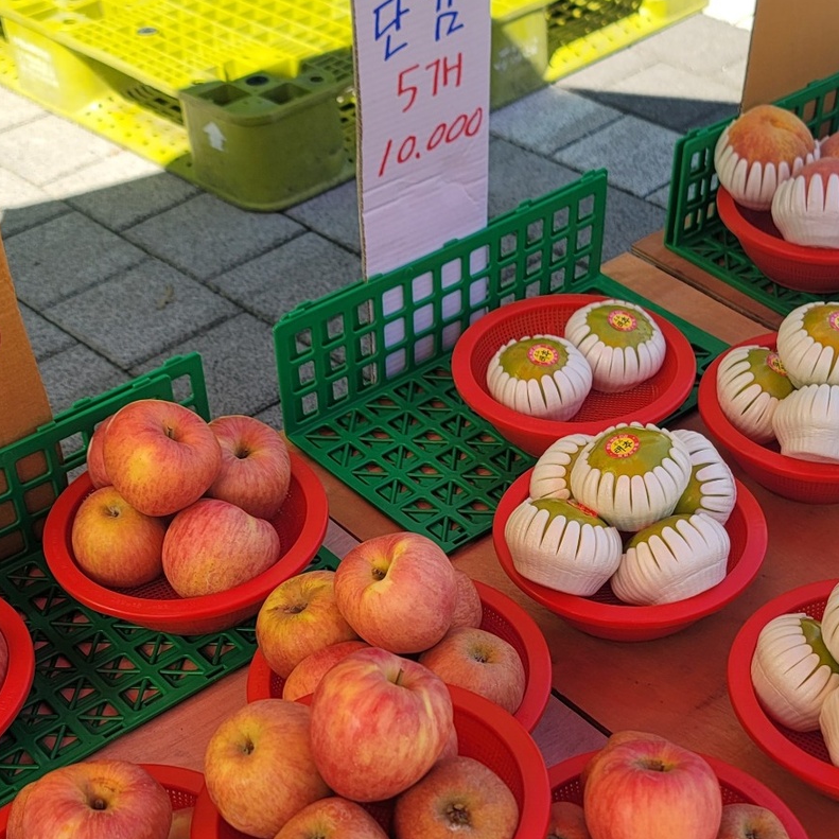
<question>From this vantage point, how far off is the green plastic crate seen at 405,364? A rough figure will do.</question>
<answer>1.6 meters</answer>
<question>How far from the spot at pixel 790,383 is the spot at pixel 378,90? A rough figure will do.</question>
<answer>0.4 meters</answer>
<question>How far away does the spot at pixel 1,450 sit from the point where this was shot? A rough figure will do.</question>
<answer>1.3 meters</answer>
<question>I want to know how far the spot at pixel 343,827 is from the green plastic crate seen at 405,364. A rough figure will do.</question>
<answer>0.7 meters</answer>
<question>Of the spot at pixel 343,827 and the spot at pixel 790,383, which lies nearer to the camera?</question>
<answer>the spot at pixel 343,827</answer>
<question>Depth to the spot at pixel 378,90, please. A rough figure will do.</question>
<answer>1.4 meters</answer>
